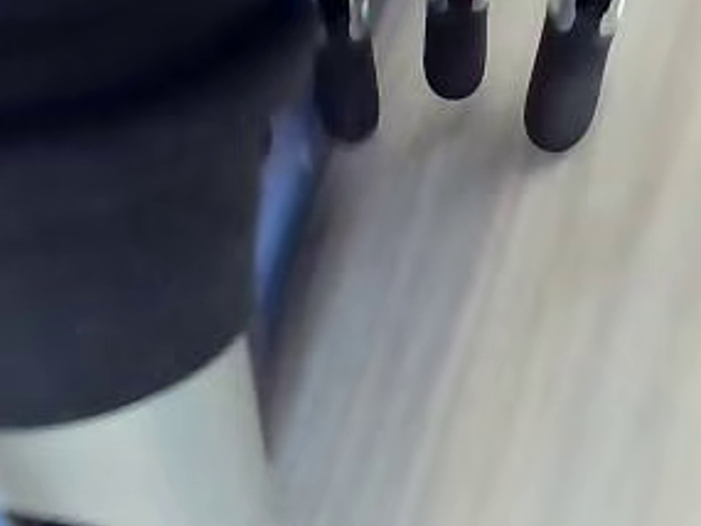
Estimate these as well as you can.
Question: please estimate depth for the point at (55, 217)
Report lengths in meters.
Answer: It's about 0.046 m away.

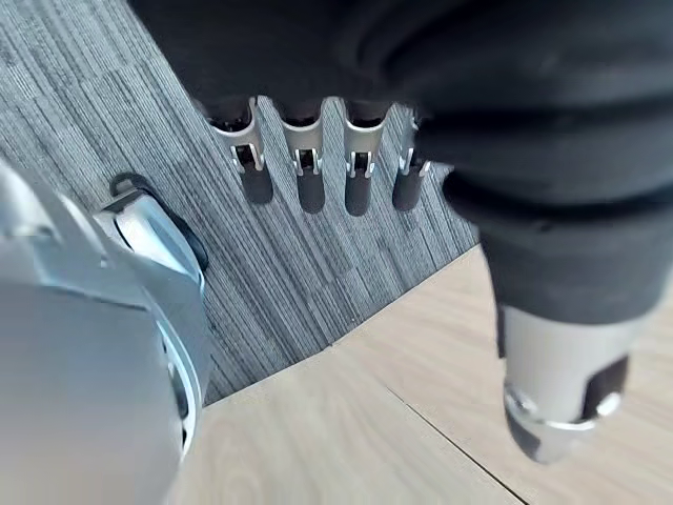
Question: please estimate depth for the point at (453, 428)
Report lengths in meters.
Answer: It's about 0.354 m away.

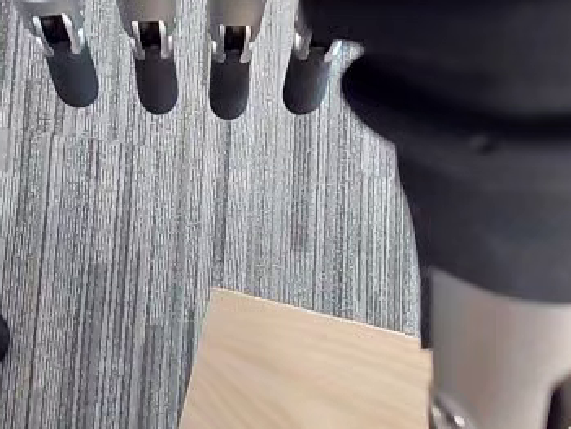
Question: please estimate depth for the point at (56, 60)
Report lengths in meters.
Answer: It's about 0.154 m away.

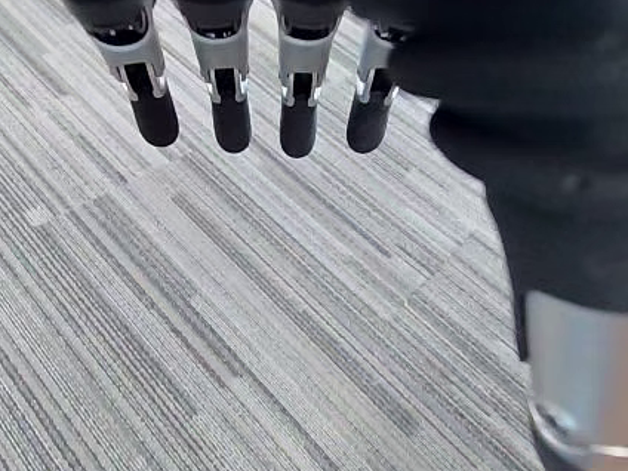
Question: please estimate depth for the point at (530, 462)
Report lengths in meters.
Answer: It's about 0.650 m away.

